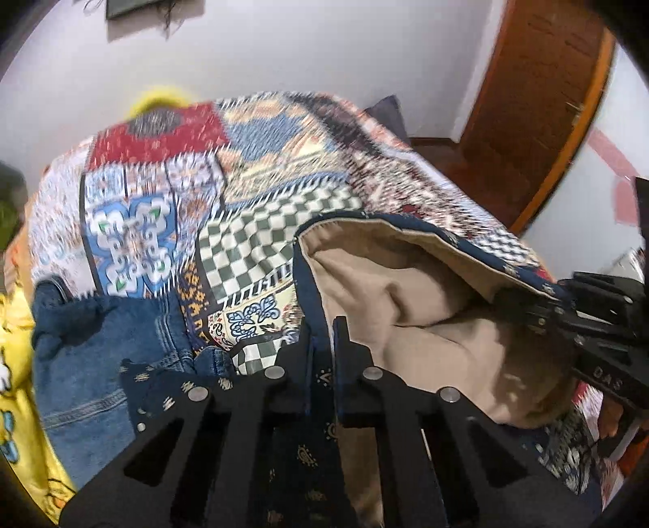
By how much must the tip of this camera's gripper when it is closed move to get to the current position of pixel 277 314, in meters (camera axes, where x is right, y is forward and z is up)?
(-0.042, 0.084, -0.011)

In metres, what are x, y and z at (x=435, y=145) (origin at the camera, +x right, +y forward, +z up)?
(0.915, 1.755, 0.971)

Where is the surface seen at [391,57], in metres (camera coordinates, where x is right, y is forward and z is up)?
(0.374, 1.008, 1.154)

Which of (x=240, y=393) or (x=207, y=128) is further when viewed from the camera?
(x=207, y=128)

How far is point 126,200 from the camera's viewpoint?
0.23m

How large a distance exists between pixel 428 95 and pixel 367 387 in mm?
1865

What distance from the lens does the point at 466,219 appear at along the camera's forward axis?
0.39 meters

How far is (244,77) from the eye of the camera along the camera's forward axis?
843 mm

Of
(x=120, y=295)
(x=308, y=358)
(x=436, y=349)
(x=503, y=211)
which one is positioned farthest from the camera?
(x=503, y=211)

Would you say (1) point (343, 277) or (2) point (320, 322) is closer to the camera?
(2) point (320, 322)

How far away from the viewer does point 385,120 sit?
1151mm

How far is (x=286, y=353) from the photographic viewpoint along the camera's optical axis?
0.10 meters

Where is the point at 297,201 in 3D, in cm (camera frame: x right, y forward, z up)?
(-3.1, 27.3, 6.8)

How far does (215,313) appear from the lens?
8.89 inches

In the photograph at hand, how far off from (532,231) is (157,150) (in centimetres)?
144.2

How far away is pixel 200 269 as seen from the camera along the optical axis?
0.23m

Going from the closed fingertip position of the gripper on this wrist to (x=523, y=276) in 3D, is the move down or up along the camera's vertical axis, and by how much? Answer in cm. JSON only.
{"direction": "up", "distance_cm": 2.5}

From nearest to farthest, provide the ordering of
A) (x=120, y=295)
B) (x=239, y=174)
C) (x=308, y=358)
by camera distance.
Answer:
1. (x=308, y=358)
2. (x=120, y=295)
3. (x=239, y=174)

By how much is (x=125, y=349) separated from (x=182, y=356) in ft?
0.26

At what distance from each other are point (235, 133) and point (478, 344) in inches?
16.94

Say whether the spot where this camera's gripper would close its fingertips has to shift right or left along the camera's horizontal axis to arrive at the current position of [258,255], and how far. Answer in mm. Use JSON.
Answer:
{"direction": "left", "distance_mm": 67}

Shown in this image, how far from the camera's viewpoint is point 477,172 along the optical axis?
1.64 meters

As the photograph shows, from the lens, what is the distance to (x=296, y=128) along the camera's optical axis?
344mm

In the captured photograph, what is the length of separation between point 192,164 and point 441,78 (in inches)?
69.37

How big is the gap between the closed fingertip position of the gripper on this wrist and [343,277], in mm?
42

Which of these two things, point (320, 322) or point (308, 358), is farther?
point (320, 322)

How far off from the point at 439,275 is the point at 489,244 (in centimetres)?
25.8
